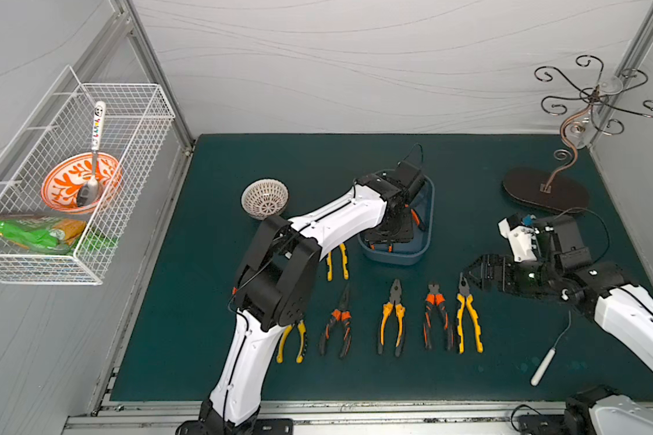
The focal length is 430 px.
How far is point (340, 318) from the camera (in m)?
0.888
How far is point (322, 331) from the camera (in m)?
0.875
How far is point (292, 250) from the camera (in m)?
0.543
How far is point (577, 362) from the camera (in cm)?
83.8
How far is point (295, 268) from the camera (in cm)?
54.6
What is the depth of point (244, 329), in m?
0.588
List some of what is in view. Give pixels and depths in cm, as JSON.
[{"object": "small yellow black pliers", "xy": [464, 298], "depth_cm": 91.4}, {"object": "orange black cutter pliers", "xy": [435, 299], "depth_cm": 91.3}, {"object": "orange black long nose pliers", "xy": [337, 316], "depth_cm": 88.9}, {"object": "orange yellow combination pliers", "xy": [395, 302], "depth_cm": 90.8}, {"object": "white handled small tool", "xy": [551, 353], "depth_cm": 84.0}, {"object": "white round strainer", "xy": [265, 199], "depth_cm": 108.2}]
